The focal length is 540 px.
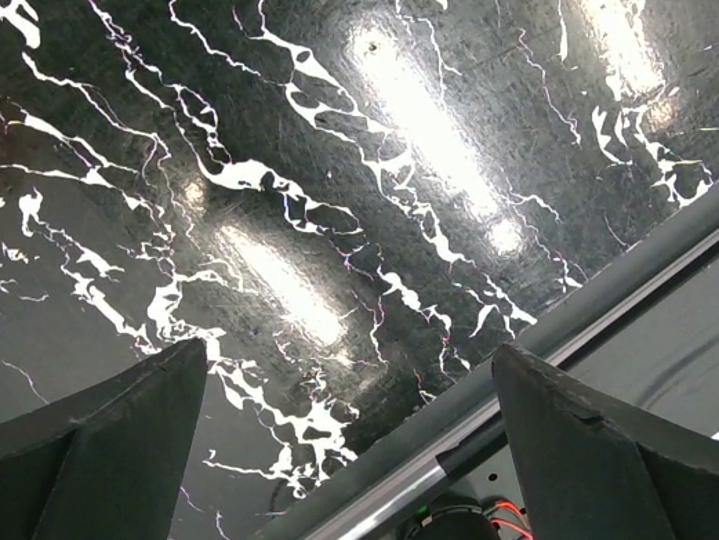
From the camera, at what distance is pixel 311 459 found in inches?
12.93

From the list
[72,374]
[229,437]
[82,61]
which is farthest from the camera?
[229,437]

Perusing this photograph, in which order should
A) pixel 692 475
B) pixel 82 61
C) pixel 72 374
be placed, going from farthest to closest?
pixel 72 374 > pixel 82 61 > pixel 692 475

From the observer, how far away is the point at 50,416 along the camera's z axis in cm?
8.7

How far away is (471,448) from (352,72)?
0.24 meters

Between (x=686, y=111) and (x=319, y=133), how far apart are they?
0.20 m

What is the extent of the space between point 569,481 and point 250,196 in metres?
0.21

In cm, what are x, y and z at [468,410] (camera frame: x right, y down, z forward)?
(7.1, 9.2, 34.9)

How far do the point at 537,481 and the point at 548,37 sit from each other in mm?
236

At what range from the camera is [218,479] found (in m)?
0.32

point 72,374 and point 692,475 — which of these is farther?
point 72,374

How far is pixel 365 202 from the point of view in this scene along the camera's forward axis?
285 mm

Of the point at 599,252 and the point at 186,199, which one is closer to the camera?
the point at 186,199

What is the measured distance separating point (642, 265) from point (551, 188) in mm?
83

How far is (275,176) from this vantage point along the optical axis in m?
0.27

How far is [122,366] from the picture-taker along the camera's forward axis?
29.1 cm

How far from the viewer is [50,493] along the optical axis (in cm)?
7.2

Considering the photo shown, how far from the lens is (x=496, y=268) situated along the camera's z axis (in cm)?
31.0

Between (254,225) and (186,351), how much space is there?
0.15m

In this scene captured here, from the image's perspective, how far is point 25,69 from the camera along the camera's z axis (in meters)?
0.24

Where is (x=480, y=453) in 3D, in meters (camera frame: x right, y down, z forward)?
(0.079, 0.120, 0.347)

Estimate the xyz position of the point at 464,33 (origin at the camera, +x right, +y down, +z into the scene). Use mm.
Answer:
(52, -116, 267)

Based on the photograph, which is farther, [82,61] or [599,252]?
[599,252]
